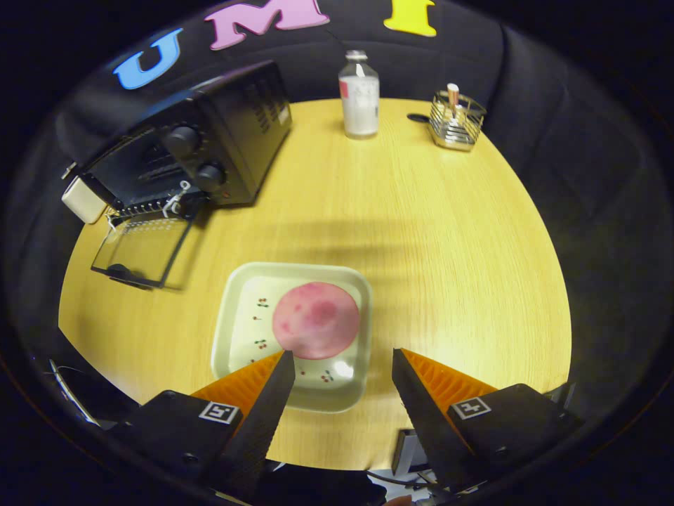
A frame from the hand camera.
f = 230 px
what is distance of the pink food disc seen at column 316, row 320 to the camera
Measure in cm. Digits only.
20.1
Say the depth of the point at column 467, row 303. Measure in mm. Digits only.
193
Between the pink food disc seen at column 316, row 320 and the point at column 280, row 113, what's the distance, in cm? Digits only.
34.8
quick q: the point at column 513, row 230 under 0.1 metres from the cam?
no
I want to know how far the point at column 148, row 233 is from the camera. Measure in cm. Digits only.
30.0
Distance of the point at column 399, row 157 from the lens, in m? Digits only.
0.306
